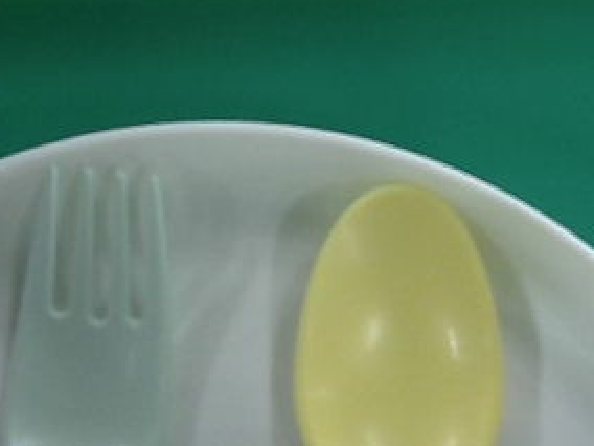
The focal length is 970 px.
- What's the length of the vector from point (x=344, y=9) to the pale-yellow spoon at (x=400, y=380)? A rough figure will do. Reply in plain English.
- A string stretched from point (x=344, y=9) to the pale-yellow spoon at (x=400, y=380) would measure 7 cm.
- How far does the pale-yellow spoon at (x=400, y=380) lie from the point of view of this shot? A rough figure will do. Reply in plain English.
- Relative to the camera, the pale-yellow spoon at (x=400, y=380) sits at a depth of 16 cm.
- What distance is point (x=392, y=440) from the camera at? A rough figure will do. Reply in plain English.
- Along the camera's viewing axis, point (x=392, y=440) is 15 cm out.
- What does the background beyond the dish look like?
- A plain green surface
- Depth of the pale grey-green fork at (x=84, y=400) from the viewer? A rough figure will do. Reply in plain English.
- The pale grey-green fork at (x=84, y=400) appears at a camera distance of 16 cm.
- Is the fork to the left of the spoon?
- Yes, it is
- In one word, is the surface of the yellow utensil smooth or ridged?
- Smooth
